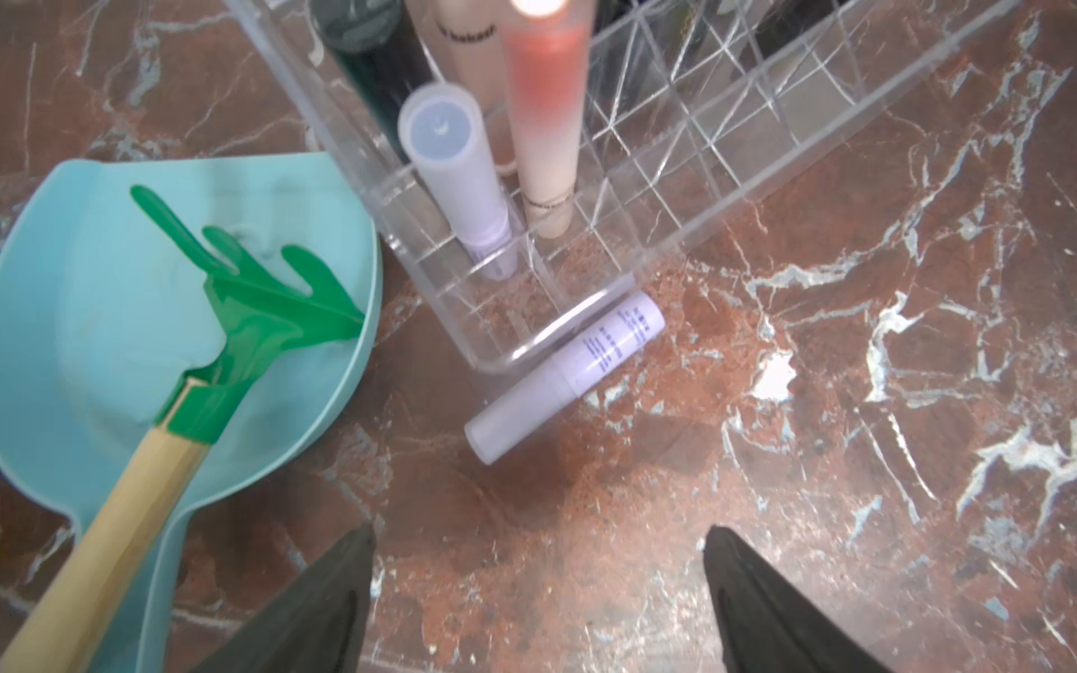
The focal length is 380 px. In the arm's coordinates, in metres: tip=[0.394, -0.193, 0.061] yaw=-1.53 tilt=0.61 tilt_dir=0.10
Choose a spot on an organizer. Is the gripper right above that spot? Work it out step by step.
Organizer: pixel (798, 92)
Spot straight below the gripper: (541, 493)
Error right in the picture ≈ 0.108 m
Error up in the picture ≈ 0.151 m
Picture right, in the arm's axes = (cos(yaw), sin(yaw)) = (cos(-1.53), sin(-1.53)) = (0.041, -0.999)
Picture up, in the arm's axes = (-sin(yaw), cos(yaw)) = (0.999, 0.041)
Move = error right × picture right + error up × picture up = 0.108 × (0.041, -0.999) + 0.151 × (0.999, 0.041) = (0.155, -0.102) m
Goal = tip + move = (0.394, -0.193) + (0.155, -0.102) = (0.549, -0.295) m
Length of the move = √(0.155² + (-0.102)²) = 0.186 m
Lined up (within 0.02 m)? 0.186 ≥ 0.02, so no
